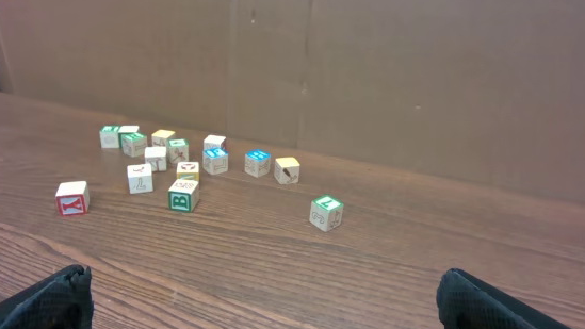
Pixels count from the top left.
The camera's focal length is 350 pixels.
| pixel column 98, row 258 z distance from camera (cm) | 34.9 |
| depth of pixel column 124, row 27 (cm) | 67.5 |
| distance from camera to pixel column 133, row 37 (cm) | 67.8 |
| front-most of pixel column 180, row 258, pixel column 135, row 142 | pixel column 180, row 258 |
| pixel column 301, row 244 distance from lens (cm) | 40.4 |
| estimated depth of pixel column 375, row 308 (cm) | 33.2 |
